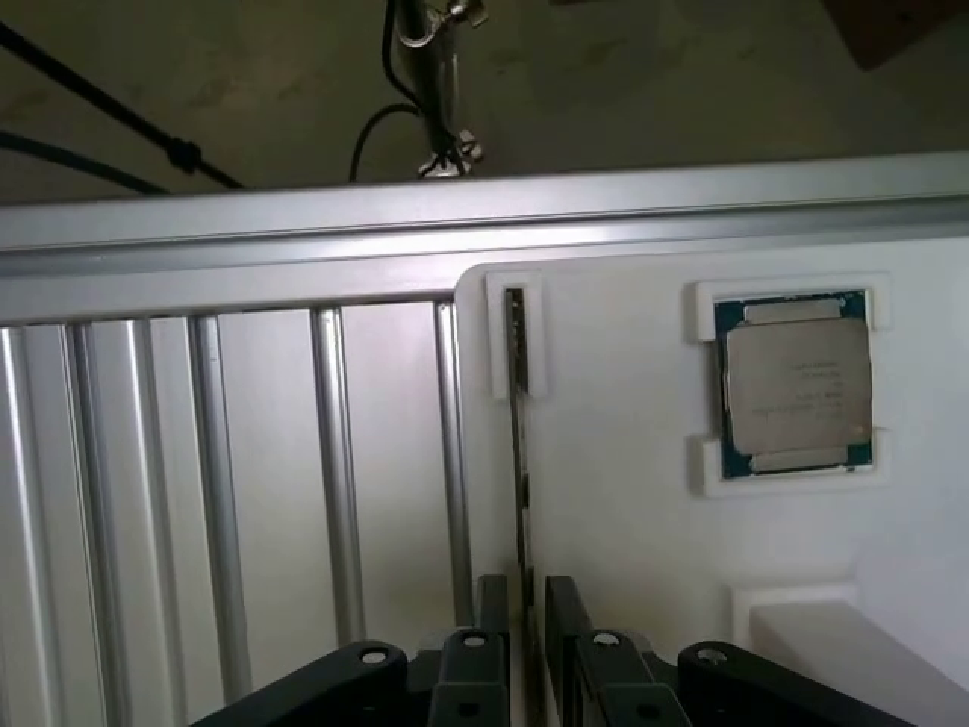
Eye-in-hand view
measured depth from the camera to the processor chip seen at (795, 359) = 6.7 inches
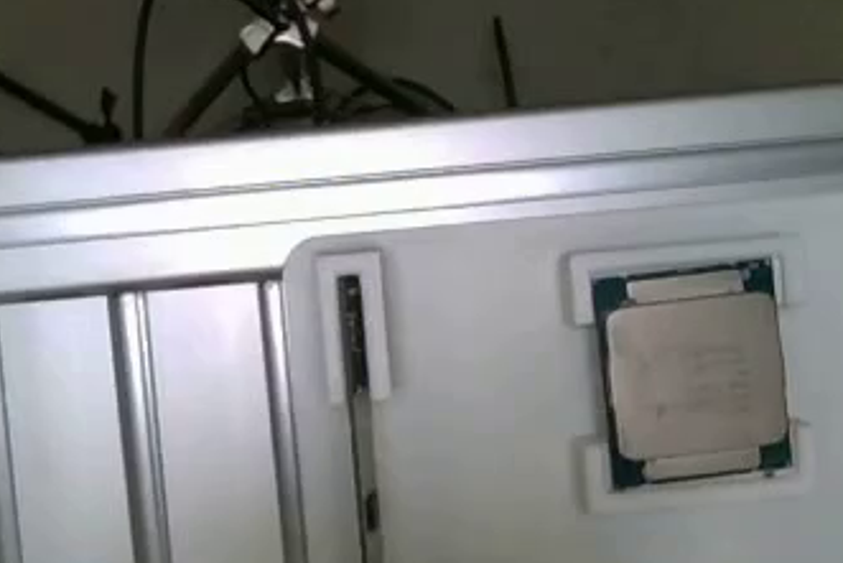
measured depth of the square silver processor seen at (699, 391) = 9.5 inches
